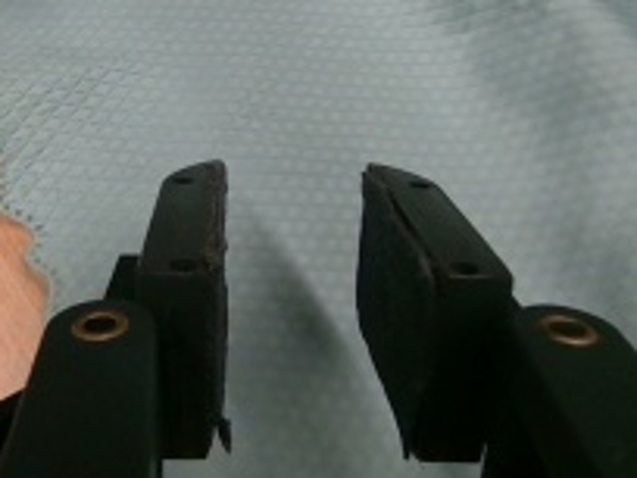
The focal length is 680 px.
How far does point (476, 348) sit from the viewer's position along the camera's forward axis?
0.08 metres

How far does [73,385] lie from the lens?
5.9cm

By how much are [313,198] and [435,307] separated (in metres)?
0.05

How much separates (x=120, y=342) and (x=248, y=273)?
44 mm

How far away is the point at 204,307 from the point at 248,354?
31mm

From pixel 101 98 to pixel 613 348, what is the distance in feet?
0.34

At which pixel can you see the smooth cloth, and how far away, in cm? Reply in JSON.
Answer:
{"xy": [516, 26], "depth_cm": 15.0}

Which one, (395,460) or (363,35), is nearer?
(395,460)

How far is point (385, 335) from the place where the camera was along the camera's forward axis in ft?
0.29

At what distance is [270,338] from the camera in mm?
103

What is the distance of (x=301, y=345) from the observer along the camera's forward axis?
0.10 m

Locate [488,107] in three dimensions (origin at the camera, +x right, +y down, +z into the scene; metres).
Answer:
(0.035, -0.028, 0.145)

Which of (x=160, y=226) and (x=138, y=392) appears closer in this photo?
(x=138, y=392)

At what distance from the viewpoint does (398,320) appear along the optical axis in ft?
0.28

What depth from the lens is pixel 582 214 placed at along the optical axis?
13.4cm

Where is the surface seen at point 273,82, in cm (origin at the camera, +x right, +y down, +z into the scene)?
(-1.0, -3.3, 14.0)

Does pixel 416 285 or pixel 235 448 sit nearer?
pixel 416 285

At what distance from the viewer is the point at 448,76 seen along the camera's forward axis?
5.82 inches
